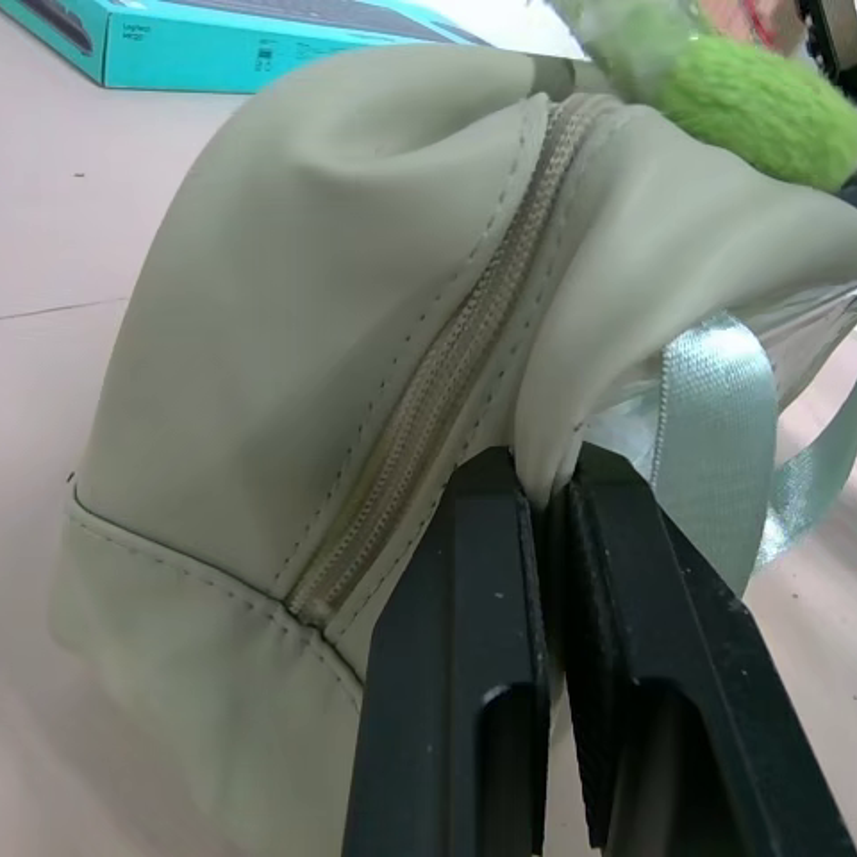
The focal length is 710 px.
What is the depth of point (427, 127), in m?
0.104
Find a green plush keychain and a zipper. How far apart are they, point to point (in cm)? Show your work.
Green plush keychain: pixel (745, 99), depth ≈ 11.8 cm
Zipper: pixel (427, 409), depth ≈ 10.3 cm
Offset across the image ≈ 7.4 cm
Depth offset = 11.8 - 10.3 = 1.5 cm
Distance = √(offset across the image² + depth offset²) = √(7.4² + 1.5²) = 7.6 cm
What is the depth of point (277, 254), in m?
0.101
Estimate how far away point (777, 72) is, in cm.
12.0
